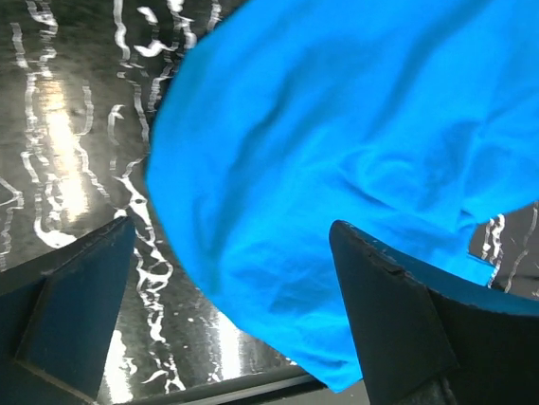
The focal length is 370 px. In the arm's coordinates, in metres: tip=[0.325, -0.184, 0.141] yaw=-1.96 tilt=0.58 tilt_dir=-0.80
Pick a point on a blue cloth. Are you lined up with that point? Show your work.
Blue cloth: pixel (365, 96)
Where the gripper would land: (191, 155)
Error right in the picture ≈ 0.125 m
Error up in the picture ≈ 0.038 m
Picture right, in the arm's axes = (cos(yaw), sin(yaw)) = (cos(-1.96), sin(-1.96)) = (-0.379, -0.925)
Picture up, in the arm's axes = (-sin(yaw), cos(yaw)) = (0.925, -0.379)
Move = error right · picture right + error up · picture up = 0.125 · (-0.379, -0.925) + 0.038 · (0.925, -0.379) = (-0.012, -0.130) m
Target = tip + move = (0.325, -0.184) + (-0.012, -0.130) = (0.313, -0.314) m
Length of the move = √((-0.012)² + (-0.130)²) = 0.131 m
Lined up (within 0.02 m)? 0.131 ≥ 0.02, so no
